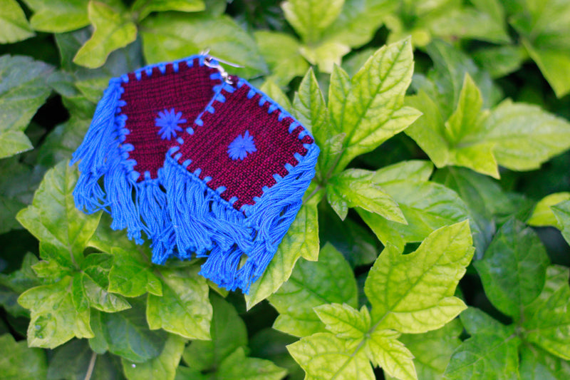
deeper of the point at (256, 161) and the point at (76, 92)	The point at (76, 92).
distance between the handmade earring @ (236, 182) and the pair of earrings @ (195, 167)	0.6 inches.
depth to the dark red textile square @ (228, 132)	8.0 inches.
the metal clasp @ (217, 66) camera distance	8.5 inches.
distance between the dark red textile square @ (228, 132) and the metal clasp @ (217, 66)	1.1 inches.
